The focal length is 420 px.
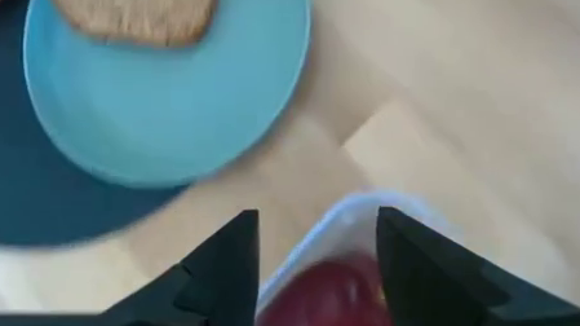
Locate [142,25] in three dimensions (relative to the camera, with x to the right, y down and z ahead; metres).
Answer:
(-0.090, -0.084, 0.254)

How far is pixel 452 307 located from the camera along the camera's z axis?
0.069m

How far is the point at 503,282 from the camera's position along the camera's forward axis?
67 mm

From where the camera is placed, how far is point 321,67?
25.4cm

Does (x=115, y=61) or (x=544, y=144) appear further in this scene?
(x=115, y=61)

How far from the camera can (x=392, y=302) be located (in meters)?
0.094

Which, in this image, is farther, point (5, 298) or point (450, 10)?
point (5, 298)

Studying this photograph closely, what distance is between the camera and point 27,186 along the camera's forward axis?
0.283m

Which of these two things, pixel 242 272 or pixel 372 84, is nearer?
pixel 242 272

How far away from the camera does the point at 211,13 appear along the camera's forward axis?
0.256 metres

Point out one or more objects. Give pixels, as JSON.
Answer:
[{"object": "red apple", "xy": [331, 321]}]

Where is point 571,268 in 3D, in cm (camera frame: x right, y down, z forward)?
(14.4, 5.4, 22.0)

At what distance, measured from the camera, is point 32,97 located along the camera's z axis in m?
0.256

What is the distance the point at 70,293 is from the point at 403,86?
0.818 feet

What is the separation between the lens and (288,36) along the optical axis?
251mm

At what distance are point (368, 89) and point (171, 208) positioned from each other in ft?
0.467

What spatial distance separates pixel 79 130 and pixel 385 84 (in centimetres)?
19.3

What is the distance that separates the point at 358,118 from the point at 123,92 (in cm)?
15.3
